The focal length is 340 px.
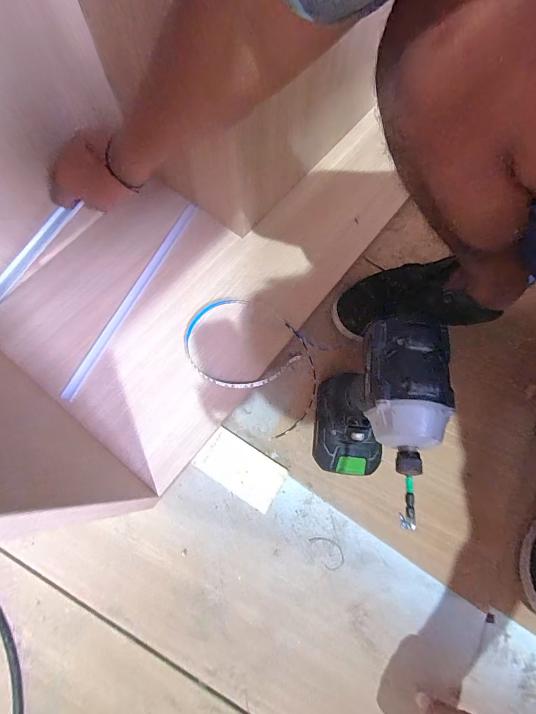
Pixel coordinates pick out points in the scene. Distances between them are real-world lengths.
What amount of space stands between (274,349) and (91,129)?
1.168 feet

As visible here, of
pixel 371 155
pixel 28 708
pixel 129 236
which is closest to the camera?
pixel 28 708

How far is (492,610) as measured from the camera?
0.406 m

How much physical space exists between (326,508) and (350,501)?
0.109ft

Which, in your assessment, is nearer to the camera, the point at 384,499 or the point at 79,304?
the point at 384,499

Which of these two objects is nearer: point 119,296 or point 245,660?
point 245,660

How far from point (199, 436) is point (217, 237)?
299mm

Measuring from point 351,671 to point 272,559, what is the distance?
0.468 feet

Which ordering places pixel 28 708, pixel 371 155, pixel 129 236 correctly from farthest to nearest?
pixel 371 155
pixel 129 236
pixel 28 708

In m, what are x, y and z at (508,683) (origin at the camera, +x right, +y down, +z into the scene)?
(0.272, 0.369, 0.384)

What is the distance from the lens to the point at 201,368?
0.447 m

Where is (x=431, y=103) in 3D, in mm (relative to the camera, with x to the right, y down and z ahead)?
(93, -145, 202)

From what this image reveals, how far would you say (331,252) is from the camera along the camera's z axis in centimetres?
52.9

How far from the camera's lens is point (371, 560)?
0.418m

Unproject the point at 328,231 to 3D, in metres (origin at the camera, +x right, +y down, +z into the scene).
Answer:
(0.093, -0.195, 0.540)

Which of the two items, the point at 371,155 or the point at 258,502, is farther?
the point at 371,155

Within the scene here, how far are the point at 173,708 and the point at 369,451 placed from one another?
355 mm

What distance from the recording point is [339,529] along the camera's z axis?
1.400ft

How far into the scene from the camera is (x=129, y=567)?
40.6 cm

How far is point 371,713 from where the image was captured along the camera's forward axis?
363mm

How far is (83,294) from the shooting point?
19.63 inches

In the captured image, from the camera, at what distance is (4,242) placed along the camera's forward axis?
1.534ft

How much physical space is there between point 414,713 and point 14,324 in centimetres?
67.4
